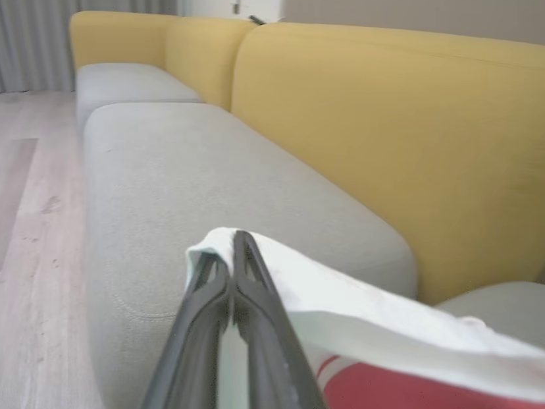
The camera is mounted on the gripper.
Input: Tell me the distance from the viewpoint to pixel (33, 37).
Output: About 2.396 metres from the camera.
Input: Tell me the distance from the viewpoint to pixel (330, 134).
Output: About 0.850 metres from the camera.
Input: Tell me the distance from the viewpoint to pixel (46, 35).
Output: About 2.434 metres from the camera.
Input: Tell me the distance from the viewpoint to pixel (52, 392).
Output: About 0.565 metres from the camera.
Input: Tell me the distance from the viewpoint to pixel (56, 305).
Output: About 0.741 metres from the camera.
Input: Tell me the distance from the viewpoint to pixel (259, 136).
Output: About 1.032 metres from the camera.
